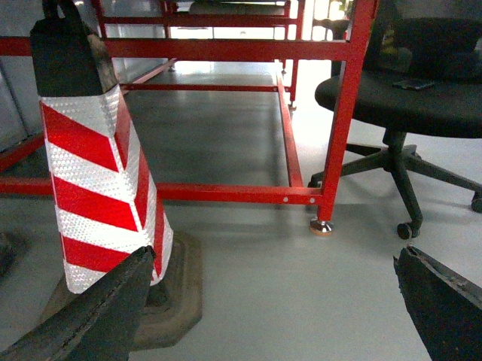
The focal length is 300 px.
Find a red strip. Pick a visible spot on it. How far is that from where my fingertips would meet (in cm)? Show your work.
Where the fingertips would meet: at (272, 256), depth ≈ 10.1 cm
Red strip: at (64, 131), depth ≈ 52.3 cm
Ahead = object depth - fingertip depth = 52.3 - 10.1 = 42.2 cm
Right of the fingertips ≈ -32.5 cm
Down from the fingertips ≈ -12.0 cm
Total distance = √(ahead² + right² + down²) = √(42.2² + (-32.5)² + (-12.0)²) = 54.6 cm
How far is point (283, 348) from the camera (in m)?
0.668
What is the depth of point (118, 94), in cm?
57.5
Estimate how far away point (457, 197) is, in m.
1.187
